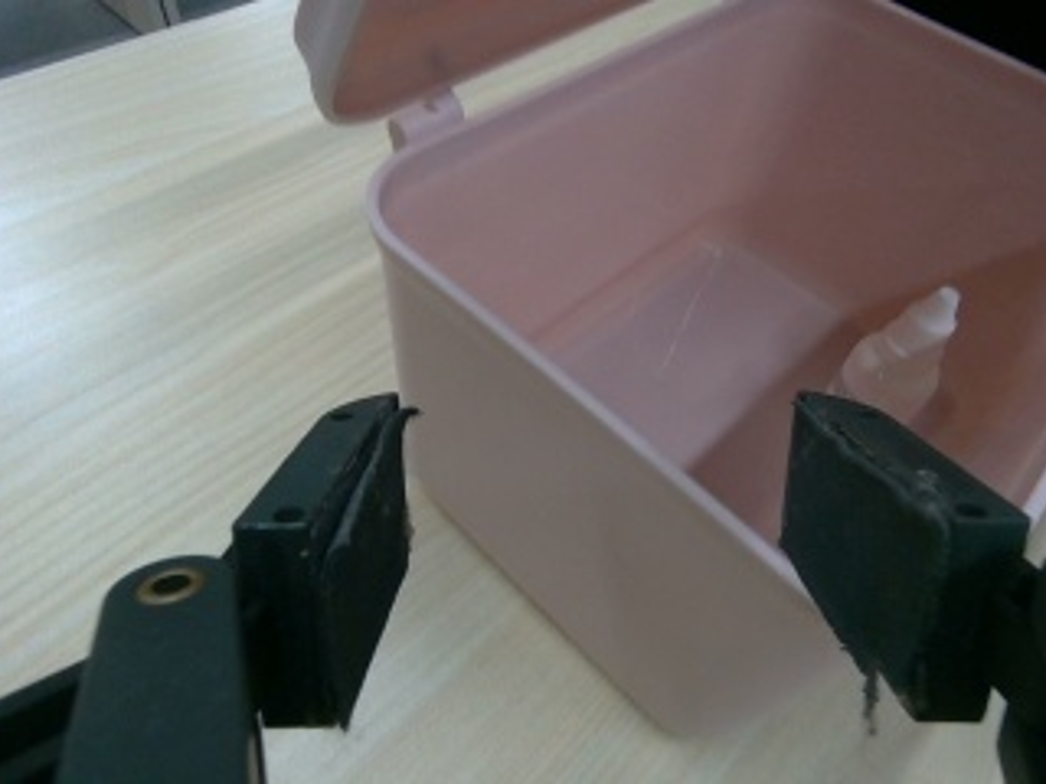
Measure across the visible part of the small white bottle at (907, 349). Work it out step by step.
Actual span ≈ 2.5 cm
Opposite edges: (876, 330), (939, 370)
Span in the image = sqrt((939 - 876)^2 + (370 - 330)^2) = 75 px
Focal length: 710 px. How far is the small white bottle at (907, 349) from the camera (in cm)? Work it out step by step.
Depth = focal length * actual span / span in the image = 710 * 2.5 / 75 = 23.7 cm
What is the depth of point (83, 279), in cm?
30.9
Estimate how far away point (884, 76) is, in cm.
27.1
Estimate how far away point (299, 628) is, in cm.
6.9
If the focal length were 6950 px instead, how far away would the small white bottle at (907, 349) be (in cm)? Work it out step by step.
Depth = focal length * actual span / span in the image = 6950 * 2.5 / 75 = 231.7 cm
